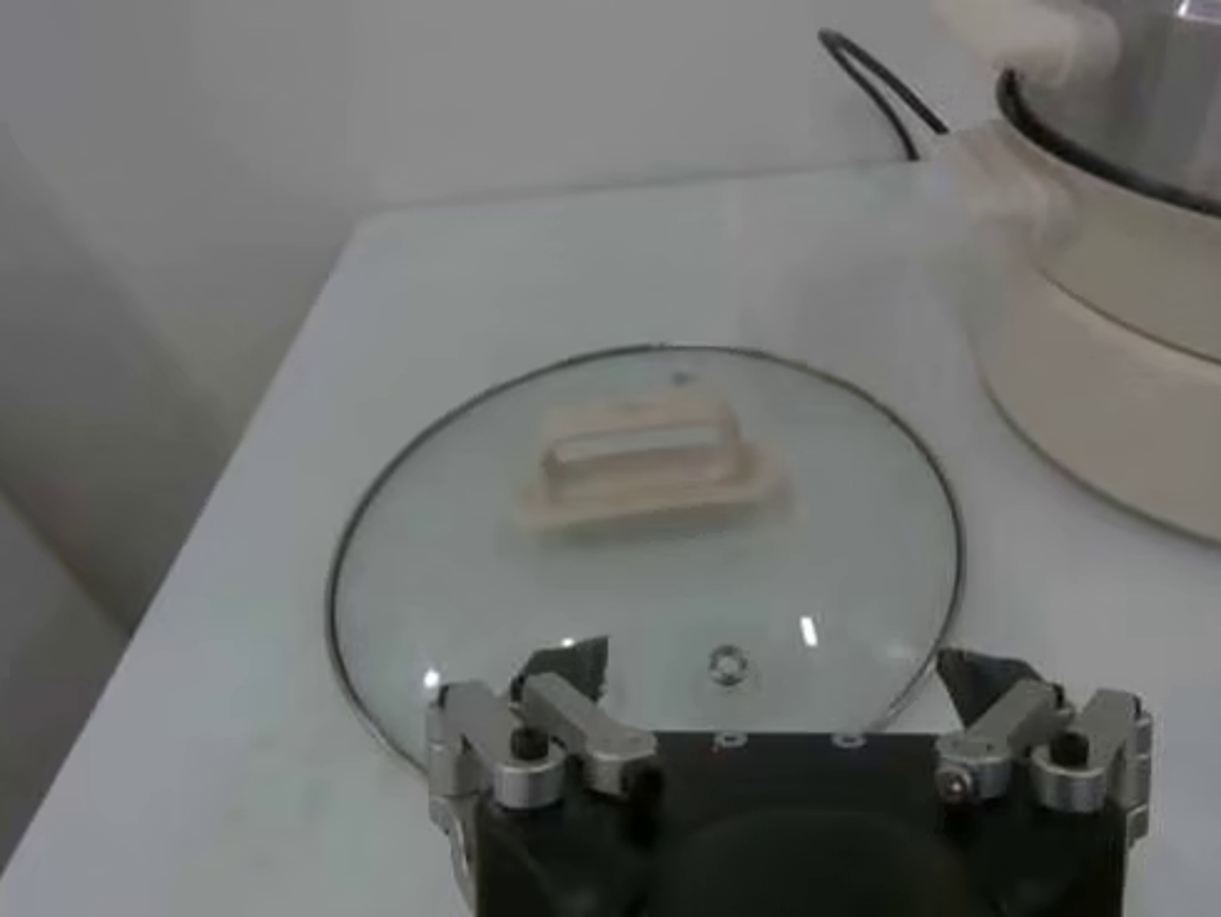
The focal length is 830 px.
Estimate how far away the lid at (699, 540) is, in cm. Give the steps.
Actual size ≈ 27.1 cm
Edges: (336, 565), (957, 524)
Apparent size = √((957 - 336)² + (565 - 524)²) = 622 px
Depth = focal length · actual size / apparent size = 830 · 27.1 / 622 = 36.2 cm
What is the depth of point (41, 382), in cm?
63.6
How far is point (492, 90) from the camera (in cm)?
58.2
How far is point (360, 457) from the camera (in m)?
0.419
